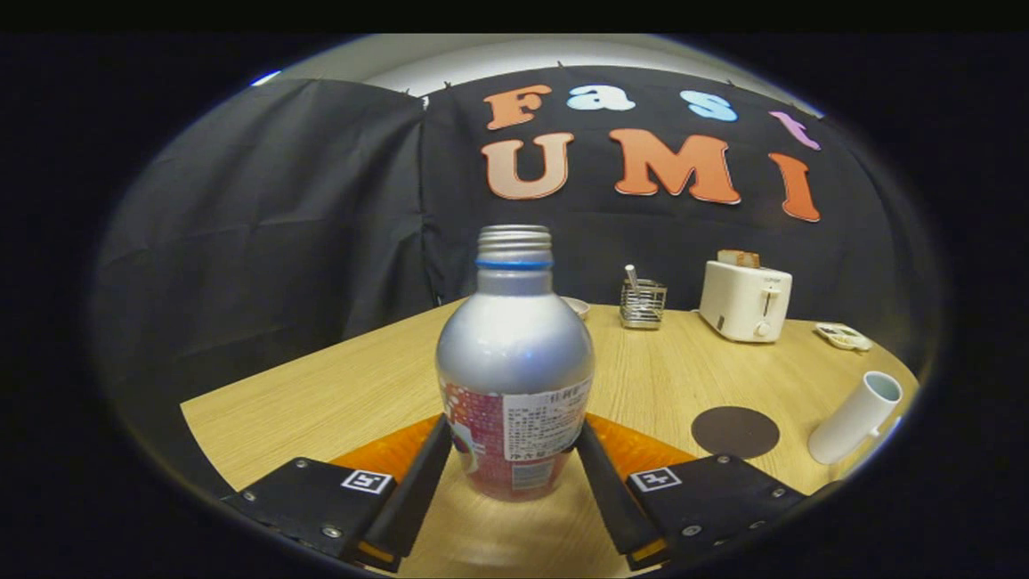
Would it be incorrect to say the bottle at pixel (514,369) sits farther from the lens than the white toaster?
yes
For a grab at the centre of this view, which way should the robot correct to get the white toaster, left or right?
right
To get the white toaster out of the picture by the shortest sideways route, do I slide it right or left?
right
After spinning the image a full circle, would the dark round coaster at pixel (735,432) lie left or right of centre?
right
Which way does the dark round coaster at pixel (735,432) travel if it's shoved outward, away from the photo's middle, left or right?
right
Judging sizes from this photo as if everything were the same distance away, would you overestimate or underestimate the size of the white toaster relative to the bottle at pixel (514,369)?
underestimate
